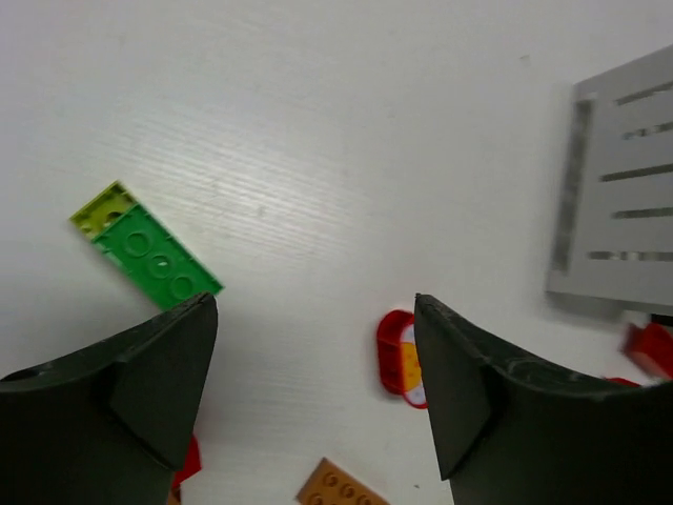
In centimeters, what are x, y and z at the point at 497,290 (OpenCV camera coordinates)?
(13.8, 2.8, 33.6)

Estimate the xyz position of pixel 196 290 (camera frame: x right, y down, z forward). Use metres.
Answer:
(-0.072, 0.019, 0.223)

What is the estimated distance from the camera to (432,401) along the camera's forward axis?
4.81 inches

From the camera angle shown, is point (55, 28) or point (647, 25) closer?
point (55, 28)

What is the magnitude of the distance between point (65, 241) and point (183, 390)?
160 millimetres

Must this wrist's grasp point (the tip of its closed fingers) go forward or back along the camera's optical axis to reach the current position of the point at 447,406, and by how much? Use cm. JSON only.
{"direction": "back", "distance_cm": 4.2}

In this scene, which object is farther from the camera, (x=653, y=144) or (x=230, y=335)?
(x=653, y=144)

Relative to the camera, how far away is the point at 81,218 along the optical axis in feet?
0.70

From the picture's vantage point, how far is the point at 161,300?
0.709ft

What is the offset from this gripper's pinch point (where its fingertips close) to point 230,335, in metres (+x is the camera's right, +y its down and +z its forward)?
(-0.056, 0.033, 0.111)

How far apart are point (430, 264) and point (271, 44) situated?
0.19 meters

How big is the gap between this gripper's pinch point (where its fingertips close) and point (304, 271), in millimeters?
128

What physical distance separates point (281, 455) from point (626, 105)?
1.200 feet

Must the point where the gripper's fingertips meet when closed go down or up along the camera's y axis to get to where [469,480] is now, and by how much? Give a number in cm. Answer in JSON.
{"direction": "down", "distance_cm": 3.3}

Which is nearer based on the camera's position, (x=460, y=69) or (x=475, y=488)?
(x=475, y=488)

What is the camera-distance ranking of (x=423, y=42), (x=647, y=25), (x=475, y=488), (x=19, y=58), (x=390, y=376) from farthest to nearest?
(x=647, y=25), (x=423, y=42), (x=390, y=376), (x=19, y=58), (x=475, y=488)

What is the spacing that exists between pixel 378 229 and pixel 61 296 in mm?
201

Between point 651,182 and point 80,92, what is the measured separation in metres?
0.38

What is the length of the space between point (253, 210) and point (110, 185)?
8.3 centimetres

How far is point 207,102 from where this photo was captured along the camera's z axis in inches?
9.99

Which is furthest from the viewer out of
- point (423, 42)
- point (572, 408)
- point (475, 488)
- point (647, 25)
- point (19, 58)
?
point (647, 25)

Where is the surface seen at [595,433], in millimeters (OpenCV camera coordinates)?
(33, 22, 51)

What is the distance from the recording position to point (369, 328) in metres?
0.29

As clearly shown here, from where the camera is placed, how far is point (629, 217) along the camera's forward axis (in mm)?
300

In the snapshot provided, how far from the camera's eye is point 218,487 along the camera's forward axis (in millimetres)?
259

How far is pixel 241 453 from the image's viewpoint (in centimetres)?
26.4

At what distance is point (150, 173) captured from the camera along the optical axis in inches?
9.57
